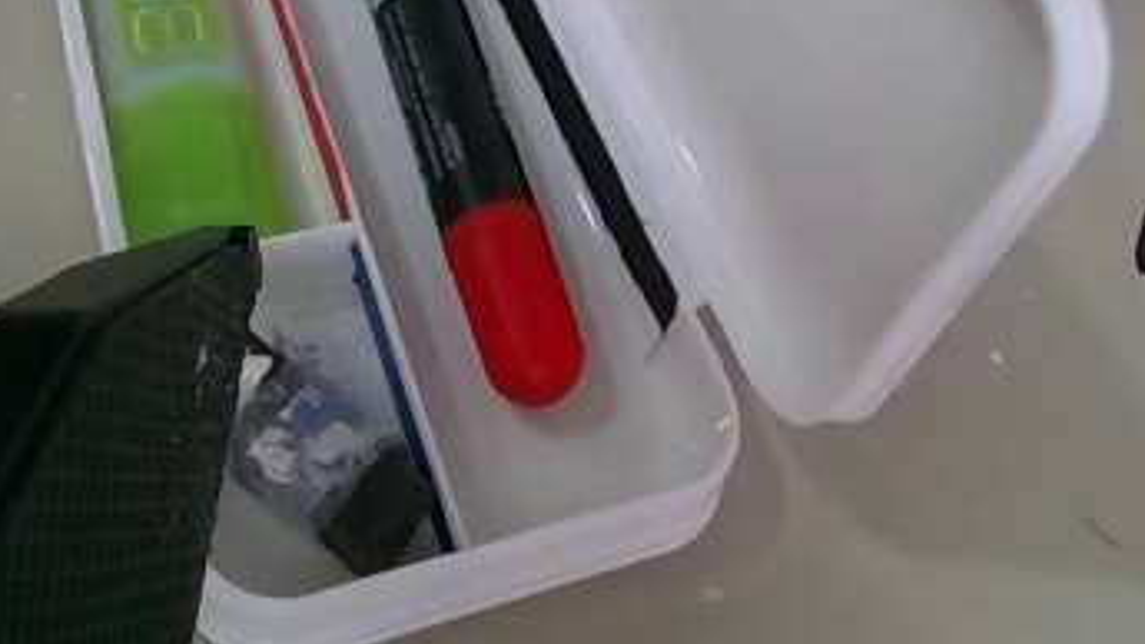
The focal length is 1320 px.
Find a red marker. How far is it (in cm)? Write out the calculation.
Position in the image: (446, 111)
Edge pixels: (417, 152), (505, 123)
Apparent span = √((505 - 417)² + (152 - 123)²) = 93 px
Physical span ≈ 1.7 cm
Depth = focal length · physical span / apparent span = 1320 · 1.7 / 93 = 24.1 cm
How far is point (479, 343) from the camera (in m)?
0.23
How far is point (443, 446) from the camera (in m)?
0.22
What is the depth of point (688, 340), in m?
0.23
